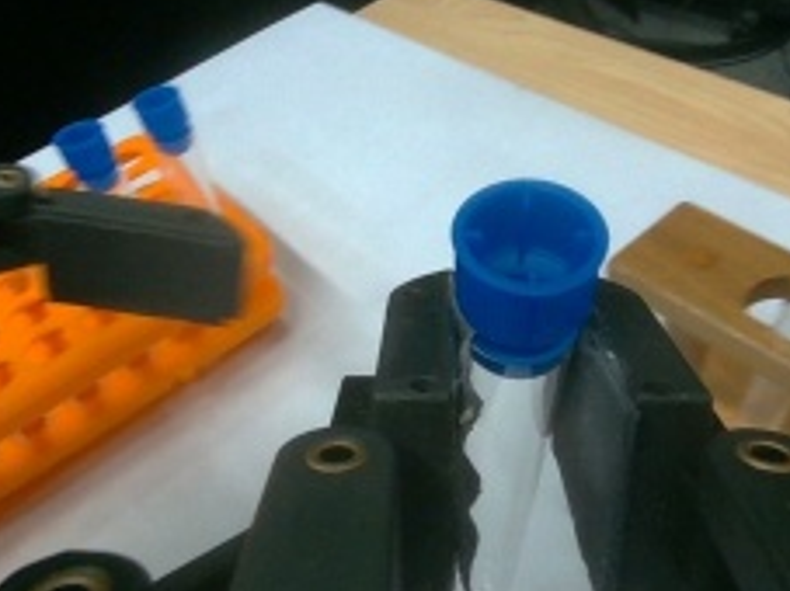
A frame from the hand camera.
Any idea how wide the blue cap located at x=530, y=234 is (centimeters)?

1.3 cm

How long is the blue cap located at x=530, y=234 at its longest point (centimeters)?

2.0 cm

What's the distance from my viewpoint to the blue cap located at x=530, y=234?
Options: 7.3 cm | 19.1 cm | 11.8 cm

7.3 cm

